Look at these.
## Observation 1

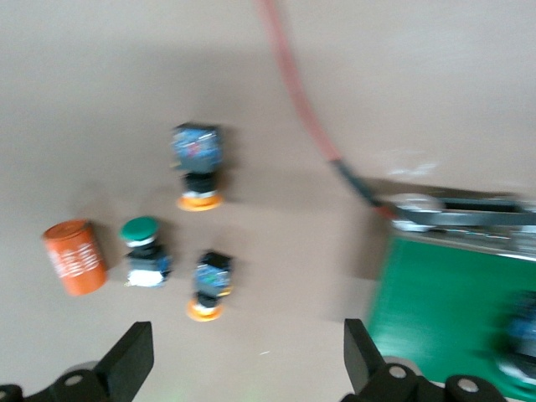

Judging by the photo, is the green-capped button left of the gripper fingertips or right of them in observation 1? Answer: left
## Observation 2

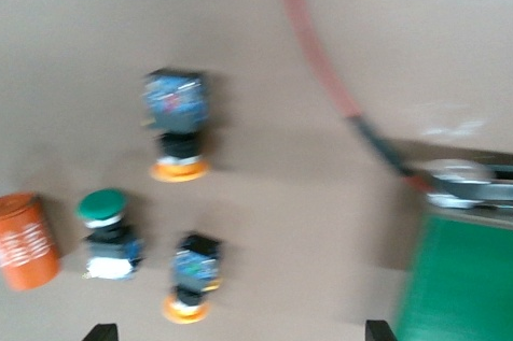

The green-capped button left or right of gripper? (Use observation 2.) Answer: left
